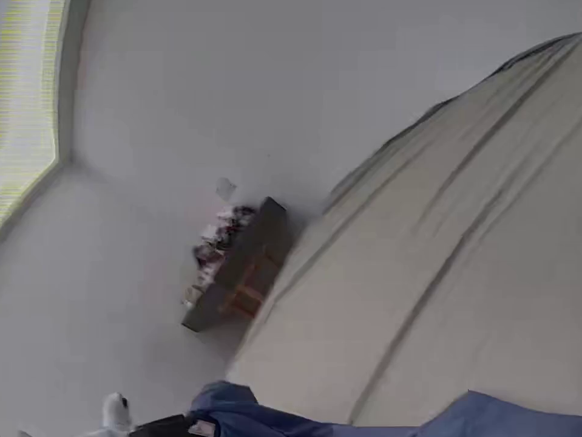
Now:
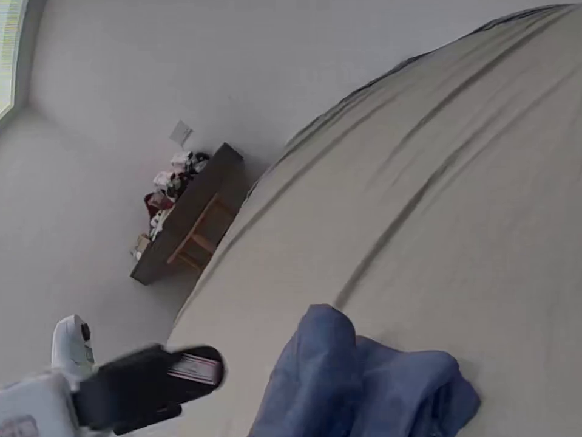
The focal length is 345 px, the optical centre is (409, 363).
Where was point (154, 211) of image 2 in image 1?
[203, 263]
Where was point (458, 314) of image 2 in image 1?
[500, 367]
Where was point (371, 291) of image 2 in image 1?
[419, 342]
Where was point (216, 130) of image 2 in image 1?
[259, 185]
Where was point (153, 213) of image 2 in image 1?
[202, 265]
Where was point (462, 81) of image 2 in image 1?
[489, 127]
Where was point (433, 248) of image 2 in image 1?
[474, 302]
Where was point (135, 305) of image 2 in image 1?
[188, 350]
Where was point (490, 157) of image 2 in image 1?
[522, 206]
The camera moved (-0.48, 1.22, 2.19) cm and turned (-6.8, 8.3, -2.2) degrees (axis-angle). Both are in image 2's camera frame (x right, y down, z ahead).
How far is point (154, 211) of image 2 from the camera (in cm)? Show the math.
In image 1: (203, 263)
Lens distortion: too large to triangulate
Depth by eye ≈ 135.6 cm
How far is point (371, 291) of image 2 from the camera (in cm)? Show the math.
In image 1: (419, 342)
Lens distortion: small
Without the rotation = (419, 342) rotated by (6.8, -8.3, 2.2) degrees = (370, 300)
Parallax in y = 300 - 291 = 9 px, too small to triangulate
Depth by eye ≈ 41.1 cm
